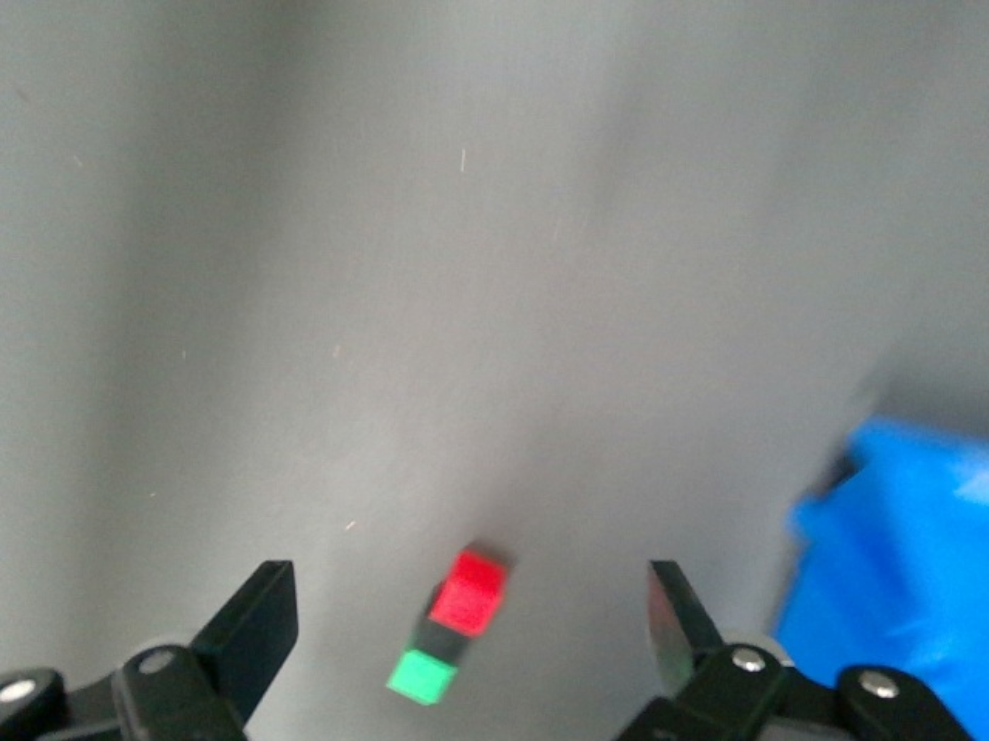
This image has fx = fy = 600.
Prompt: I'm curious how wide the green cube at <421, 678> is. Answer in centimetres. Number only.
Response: 3.9

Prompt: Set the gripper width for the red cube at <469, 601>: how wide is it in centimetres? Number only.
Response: 3.8

